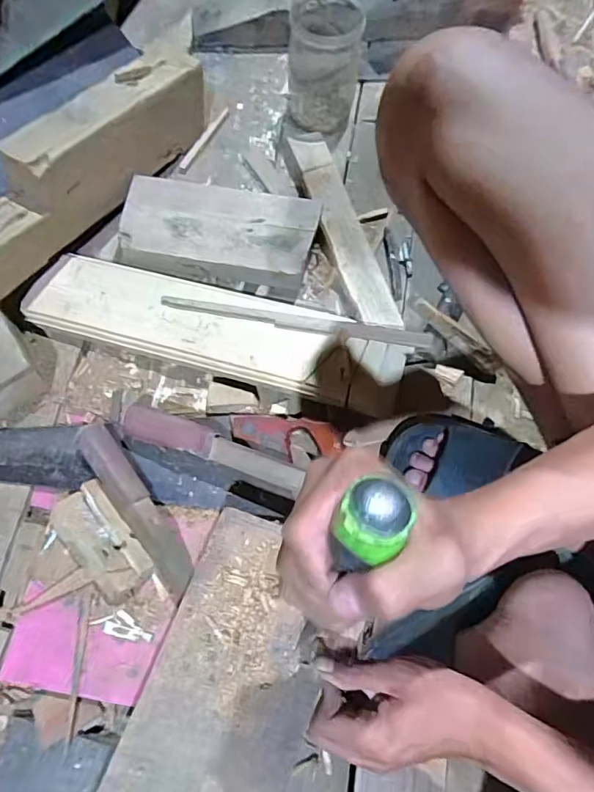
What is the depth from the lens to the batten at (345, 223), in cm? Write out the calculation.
Opposite edges: (298, 139), (384, 326)
Real span across the line of sight: about 28.0 cm
Apparent span = sqrt((384 - 298)^2 + (326 - 139)^2) = 206 px
Focal length: about 500 px
Distance = focal length * real span / apparent span = 500 * 28.0 / 206 = 68.0 cm
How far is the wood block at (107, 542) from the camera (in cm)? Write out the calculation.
Opposite edges: (66, 495), (133, 590)
Real span across the line of sight: about 12.6 cm
Apparent span = sqrt((133 - 66)^2 + (590 - 495)^2) = 116 px
Distance = focal length * real span / apparent span = 500 * 12.6 / 116 = 54.3 cm
